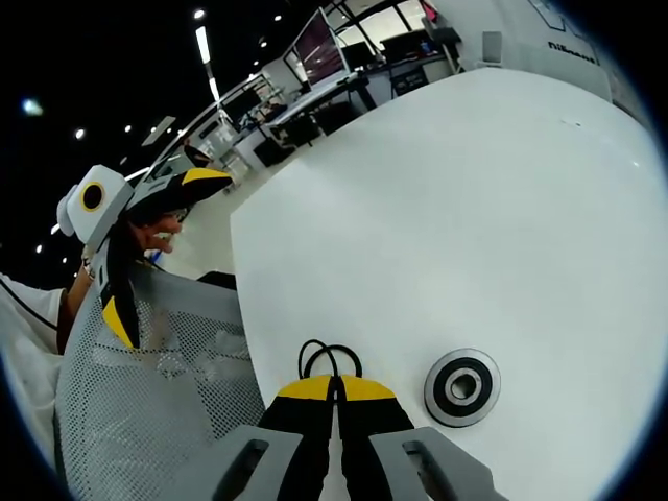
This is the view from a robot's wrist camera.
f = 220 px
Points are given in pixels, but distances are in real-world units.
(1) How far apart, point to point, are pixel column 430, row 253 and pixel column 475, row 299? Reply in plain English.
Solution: The distance from pixel column 430, row 253 to pixel column 475, row 299 is 5.2 cm.
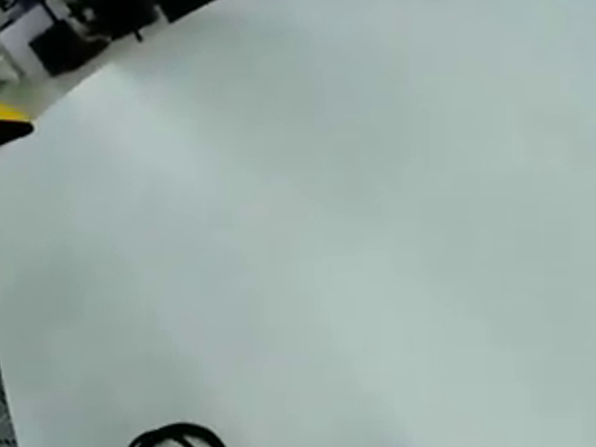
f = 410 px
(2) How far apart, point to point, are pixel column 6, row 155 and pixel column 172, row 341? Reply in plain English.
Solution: The distance from pixel column 6, row 155 to pixel column 172, row 341 is 36.3 cm.
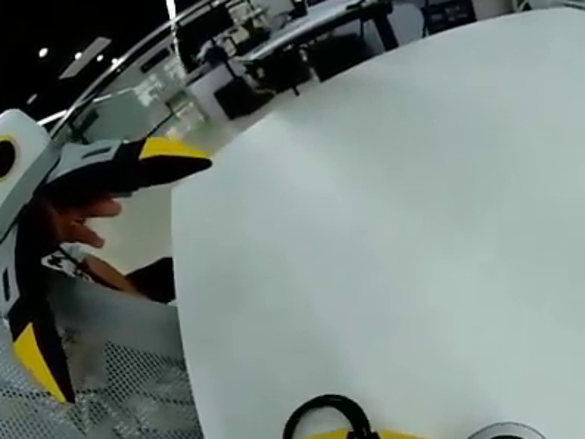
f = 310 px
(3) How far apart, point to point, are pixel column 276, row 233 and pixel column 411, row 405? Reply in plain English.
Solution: The distance from pixel column 276, row 233 to pixel column 411, row 405 is 16.7 cm.
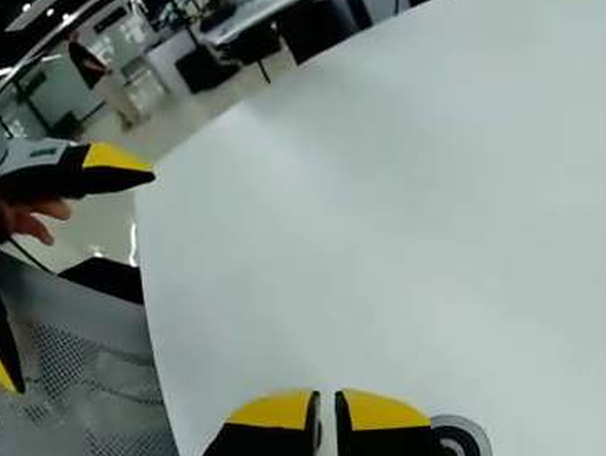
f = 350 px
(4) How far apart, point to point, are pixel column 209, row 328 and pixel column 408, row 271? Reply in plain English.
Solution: The distance from pixel column 209, row 328 to pixel column 408, row 271 is 14.2 cm.
